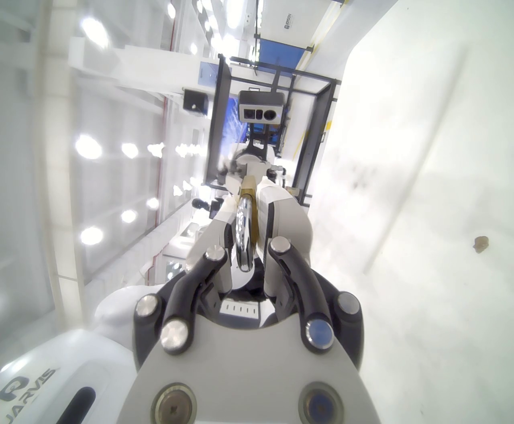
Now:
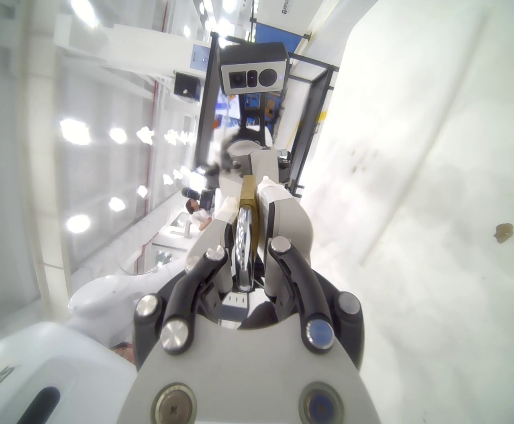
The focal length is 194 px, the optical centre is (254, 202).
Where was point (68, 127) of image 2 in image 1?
[82, 143]
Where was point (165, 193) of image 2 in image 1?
[175, 204]
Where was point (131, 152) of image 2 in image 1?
[142, 165]
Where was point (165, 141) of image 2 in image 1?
[175, 154]
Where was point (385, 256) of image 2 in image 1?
[386, 264]
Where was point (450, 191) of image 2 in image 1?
[440, 204]
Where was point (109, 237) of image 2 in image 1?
[121, 248]
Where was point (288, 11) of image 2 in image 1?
[290, 26]
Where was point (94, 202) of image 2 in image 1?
[107, 215]
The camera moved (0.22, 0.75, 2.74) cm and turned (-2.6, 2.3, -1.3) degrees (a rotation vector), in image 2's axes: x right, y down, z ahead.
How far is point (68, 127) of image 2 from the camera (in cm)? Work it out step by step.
Same point in image 1: (82, 143)
Lens distortion: too large to triangulate
Depth ≈ 260.6 cm
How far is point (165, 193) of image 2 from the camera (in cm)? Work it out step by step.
Same point in image 1: (175, 204)
Lens distortion: small
Corrected for the turn = (175, 204) rotated by (2.6, -2.3, 1.3) degrees = (166, 193)
Shift in x = 166 − 165 = 1 px, too small to triangulate
Depth ≈ 556.7 cm
